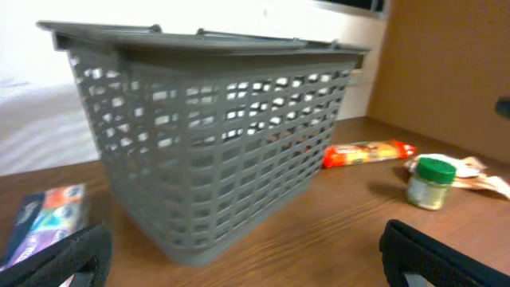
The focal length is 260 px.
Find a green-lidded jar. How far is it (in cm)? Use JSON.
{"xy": [431, 180], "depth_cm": 47.3}
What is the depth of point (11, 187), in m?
0.46
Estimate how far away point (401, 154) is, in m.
0.70
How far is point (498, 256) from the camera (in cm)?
39.9
